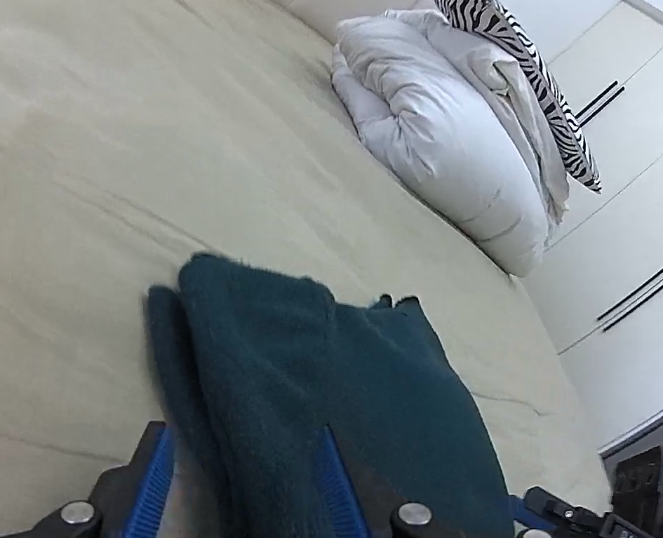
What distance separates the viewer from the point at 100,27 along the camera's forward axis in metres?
0.353

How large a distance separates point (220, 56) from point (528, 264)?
0.902m

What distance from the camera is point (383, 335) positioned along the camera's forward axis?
31.8 centimetres

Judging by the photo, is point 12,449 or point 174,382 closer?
point 12,449

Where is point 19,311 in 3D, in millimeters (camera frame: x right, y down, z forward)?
(-123, 14, 138)

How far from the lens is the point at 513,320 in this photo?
86.3 cm

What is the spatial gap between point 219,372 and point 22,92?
0.226 meters

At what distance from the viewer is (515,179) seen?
85.1 cm

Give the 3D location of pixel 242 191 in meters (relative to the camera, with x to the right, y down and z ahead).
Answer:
(-0.070, -0.064, 0.340)

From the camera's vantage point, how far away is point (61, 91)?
0.243m

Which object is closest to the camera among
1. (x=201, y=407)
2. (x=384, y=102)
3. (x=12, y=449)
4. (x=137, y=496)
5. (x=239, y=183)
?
(x=137, y=496)

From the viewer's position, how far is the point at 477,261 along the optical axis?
921 millimetres

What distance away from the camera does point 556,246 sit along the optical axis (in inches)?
79.23

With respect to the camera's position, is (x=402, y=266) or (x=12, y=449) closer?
(x=12, y=449)

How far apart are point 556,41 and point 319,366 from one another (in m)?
2.925

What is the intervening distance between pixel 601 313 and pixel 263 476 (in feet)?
6.846

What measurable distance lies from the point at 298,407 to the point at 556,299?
6.830 ft

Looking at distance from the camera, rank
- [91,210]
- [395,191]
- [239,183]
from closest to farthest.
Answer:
[91,210]
[239,183]
[395,191]

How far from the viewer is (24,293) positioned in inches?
5.71

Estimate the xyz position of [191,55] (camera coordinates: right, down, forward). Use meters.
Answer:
(-0.161, -0.274, 0.473)

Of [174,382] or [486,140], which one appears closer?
[174,382]

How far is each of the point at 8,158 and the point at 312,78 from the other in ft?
2.768

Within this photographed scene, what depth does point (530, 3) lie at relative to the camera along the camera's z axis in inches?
77.87
